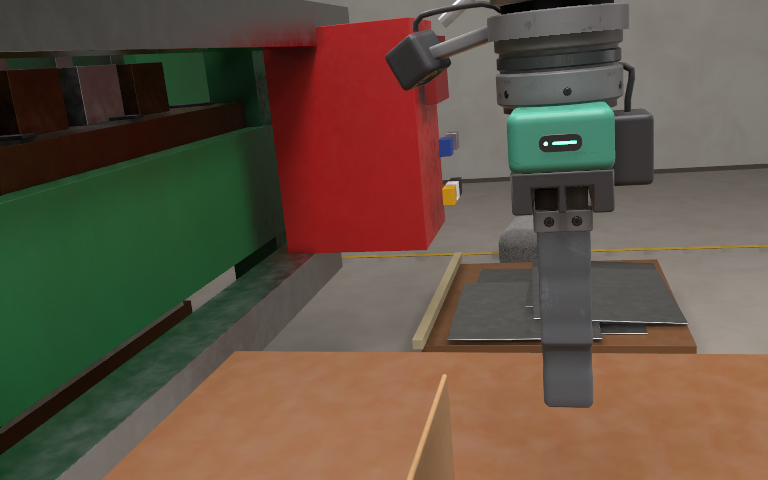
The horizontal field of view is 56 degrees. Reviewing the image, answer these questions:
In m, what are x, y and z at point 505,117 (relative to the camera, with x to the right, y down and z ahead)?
(1.192, -1.202, 7.148)

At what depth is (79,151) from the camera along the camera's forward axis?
72.53 inches

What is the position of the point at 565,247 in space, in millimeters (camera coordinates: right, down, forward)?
(88, 4, 355)

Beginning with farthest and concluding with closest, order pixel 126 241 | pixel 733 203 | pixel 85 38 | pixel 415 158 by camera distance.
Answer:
pixel 733 203
pixel 415 158
pixel 126 241
pixel 85 38

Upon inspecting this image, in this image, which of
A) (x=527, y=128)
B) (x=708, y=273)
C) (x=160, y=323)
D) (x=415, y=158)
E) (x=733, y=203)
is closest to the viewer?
(x=527, y=128)

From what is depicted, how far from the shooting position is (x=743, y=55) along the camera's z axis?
21.455 feet

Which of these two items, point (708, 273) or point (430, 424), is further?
point (708, 273)

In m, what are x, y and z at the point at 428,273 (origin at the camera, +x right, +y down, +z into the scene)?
(0.265, 0.199, 4.334)

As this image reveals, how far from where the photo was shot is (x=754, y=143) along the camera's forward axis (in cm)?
670.5

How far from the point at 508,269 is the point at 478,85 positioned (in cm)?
386.3

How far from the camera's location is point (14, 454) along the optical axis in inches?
52.78

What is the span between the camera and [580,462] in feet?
2.594

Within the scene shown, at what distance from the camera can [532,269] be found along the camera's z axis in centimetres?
352.7

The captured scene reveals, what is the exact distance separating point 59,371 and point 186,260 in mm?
622

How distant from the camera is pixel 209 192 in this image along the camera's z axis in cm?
234.4

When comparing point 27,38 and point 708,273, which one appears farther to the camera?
point 708,273

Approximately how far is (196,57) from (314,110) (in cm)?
331.9

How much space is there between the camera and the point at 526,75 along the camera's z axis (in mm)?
353

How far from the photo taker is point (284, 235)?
3.015m

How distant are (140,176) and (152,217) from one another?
0.121 m

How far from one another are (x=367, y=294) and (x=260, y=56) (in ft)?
5.366

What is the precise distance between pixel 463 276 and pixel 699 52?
4293mm

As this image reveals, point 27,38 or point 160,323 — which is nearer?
point 27,38
